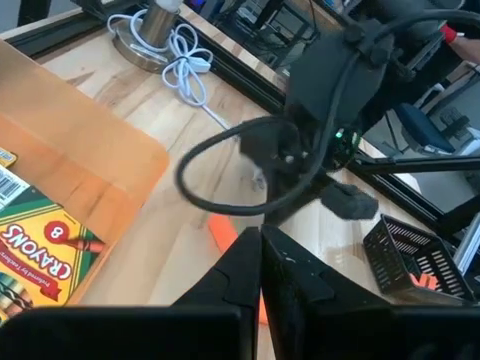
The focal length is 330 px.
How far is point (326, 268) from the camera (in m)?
0.073
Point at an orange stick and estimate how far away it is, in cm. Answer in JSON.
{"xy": [220, 224], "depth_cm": 35.6}
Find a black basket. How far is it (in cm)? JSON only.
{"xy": [422, 254], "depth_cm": 53.3}
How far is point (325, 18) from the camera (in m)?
1.664
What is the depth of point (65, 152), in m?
0.302
